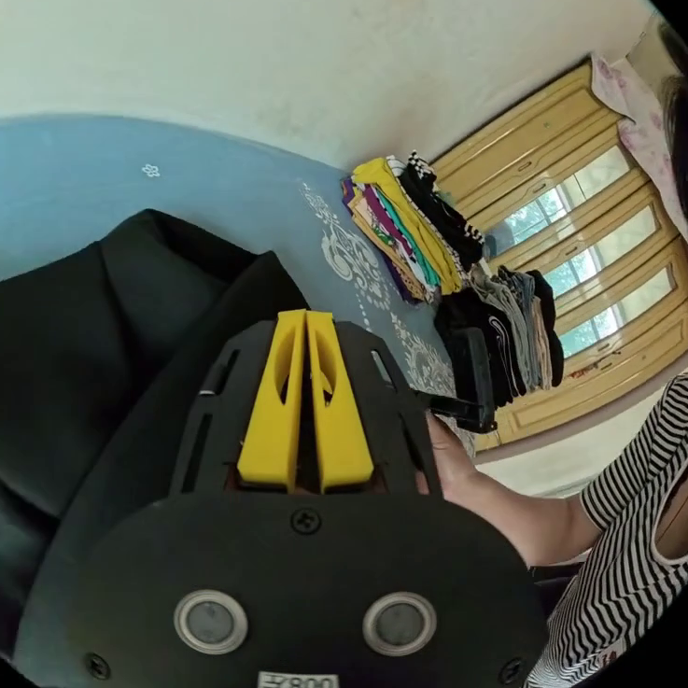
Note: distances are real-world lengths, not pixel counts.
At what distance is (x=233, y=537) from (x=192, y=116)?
567 millimetres

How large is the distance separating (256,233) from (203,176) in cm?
12.6

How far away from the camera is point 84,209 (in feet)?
0.541

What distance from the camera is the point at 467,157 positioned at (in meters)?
1.172

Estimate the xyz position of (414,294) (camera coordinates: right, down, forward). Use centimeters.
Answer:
(19.2, -13.1, 69.9)

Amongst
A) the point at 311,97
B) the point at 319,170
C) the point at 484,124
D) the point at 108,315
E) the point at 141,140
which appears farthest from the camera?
the point at 484,124

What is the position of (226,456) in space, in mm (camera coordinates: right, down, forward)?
(-31, 31, 63)

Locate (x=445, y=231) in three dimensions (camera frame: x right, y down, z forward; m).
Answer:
(0.259, -0.272, 0.596)

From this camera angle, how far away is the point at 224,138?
14.96 inches

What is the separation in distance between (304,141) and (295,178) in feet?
0.556

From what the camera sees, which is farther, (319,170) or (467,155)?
(467,155)

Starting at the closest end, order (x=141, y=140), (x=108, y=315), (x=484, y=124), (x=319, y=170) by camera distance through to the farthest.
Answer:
1. (x=108, y=315)
2. (x=141, y=140)
3. (x=319, y=170)
4. (x=484, y=124)

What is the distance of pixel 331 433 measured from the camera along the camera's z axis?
74mm

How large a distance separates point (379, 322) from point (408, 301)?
0.229m

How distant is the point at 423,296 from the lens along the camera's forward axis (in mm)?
695

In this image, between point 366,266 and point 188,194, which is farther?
point 366,266

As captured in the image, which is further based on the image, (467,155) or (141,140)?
(467,155)

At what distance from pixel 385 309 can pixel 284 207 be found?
0.302m

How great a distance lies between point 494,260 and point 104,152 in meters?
1.729

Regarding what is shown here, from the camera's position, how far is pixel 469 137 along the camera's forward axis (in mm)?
1128

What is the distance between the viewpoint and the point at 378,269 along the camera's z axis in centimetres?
65.4

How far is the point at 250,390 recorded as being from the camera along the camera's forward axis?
81 millimetres

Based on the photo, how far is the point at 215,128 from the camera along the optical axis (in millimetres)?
362
